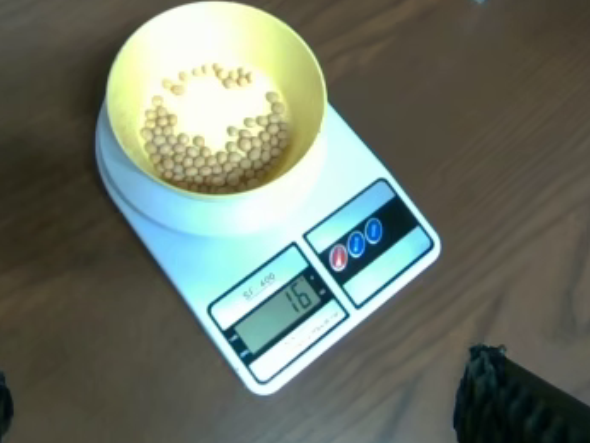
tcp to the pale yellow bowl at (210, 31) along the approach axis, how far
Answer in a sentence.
The forward offset of the pale yellow bowl at (210, 31) from the gripper's fingertips along the gripper's axis is 27.0 centimetres.
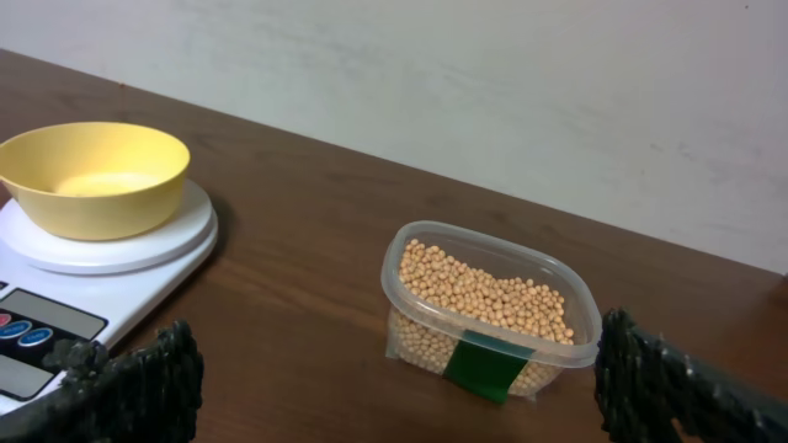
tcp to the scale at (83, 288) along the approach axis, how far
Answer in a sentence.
The forward offset of the scale at (83, 288) from the gripper's fingertips along the gripper's axis is 14.9 centimetres.
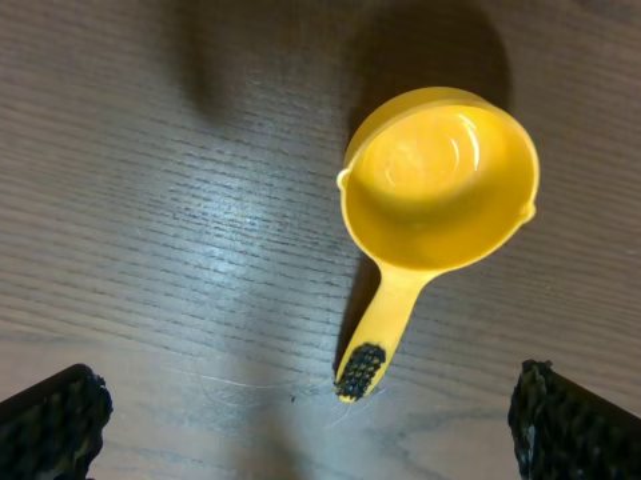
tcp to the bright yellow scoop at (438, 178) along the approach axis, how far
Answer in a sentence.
The forward offset of the bright yellow scoop at (438, 178) from the gripper's fingertips along the gripper's axis is 9.3 centimetres.
